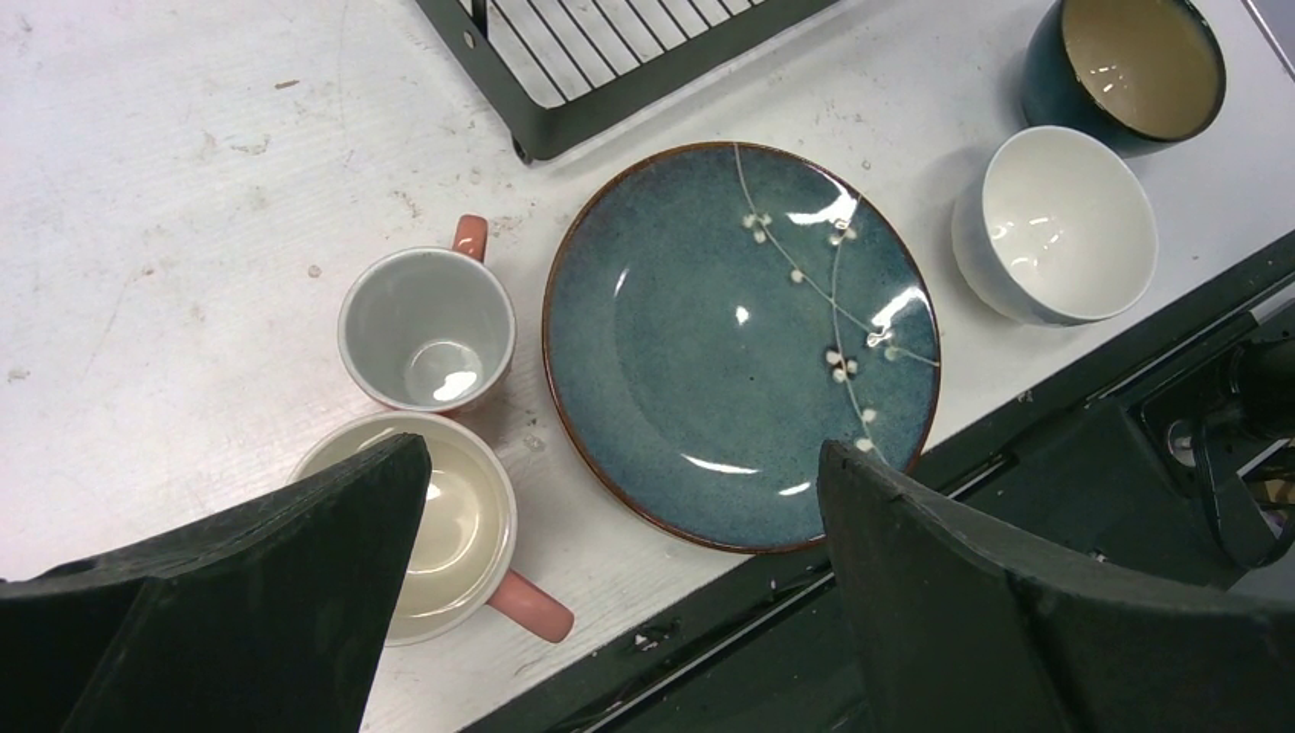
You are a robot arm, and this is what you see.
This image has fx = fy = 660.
To move the white bowl seen at column 1062, row 222 farther from the frame's centre, would a left or right pan of the camera help?
Left
Which border of the image, right or left, is farther from the white bowl seen at column 1062, row 222?
Left
